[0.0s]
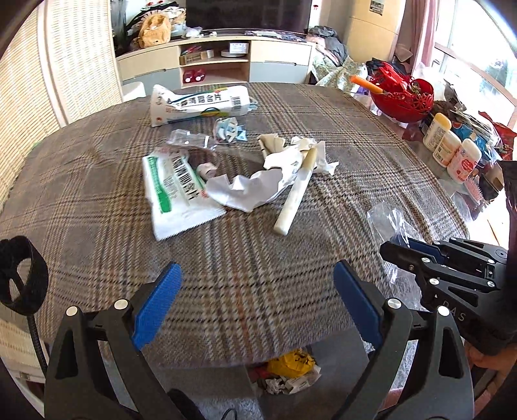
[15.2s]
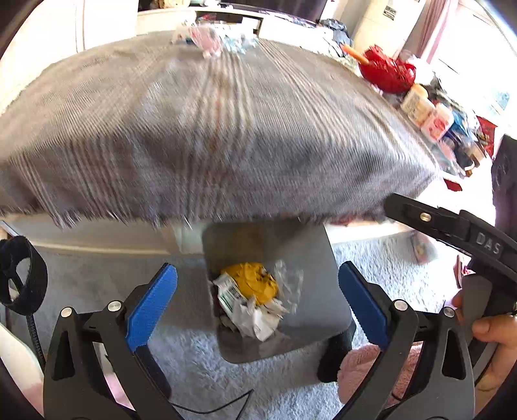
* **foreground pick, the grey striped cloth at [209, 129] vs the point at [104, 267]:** grey striped cloth at [209, 129]
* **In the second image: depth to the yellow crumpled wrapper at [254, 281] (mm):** 380
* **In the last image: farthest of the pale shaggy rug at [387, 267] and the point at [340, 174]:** pale shaggy rug at [387, 267]
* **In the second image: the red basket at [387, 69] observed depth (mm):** 378
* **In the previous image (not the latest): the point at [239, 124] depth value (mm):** 297
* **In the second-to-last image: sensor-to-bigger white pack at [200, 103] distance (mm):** 269
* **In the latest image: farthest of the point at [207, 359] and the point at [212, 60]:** point at [207, 359]
